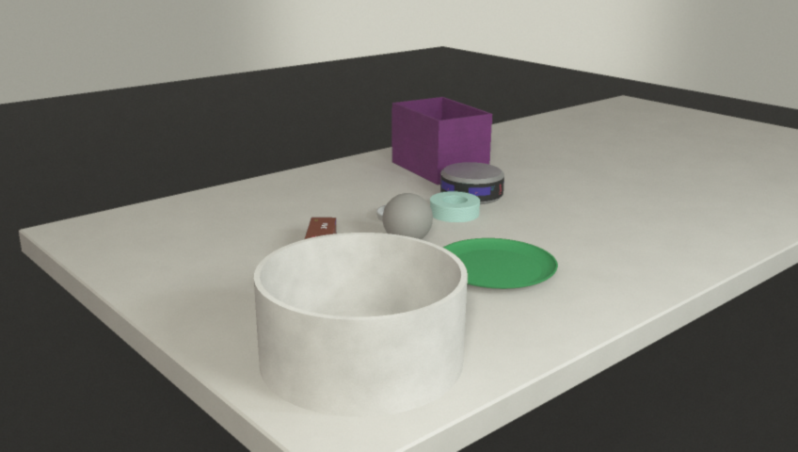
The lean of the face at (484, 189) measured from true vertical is 0°.
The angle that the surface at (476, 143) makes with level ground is 90°.
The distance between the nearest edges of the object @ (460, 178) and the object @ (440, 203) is 0.5 centimeters.
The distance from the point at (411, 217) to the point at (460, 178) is 17.6 centimeters.
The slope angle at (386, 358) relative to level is 90°.
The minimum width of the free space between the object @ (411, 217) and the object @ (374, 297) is 15.8 centimeters.
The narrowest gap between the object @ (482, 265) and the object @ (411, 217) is 3.0 centimeters.
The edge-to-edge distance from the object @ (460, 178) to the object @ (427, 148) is 1.7 centimeters.
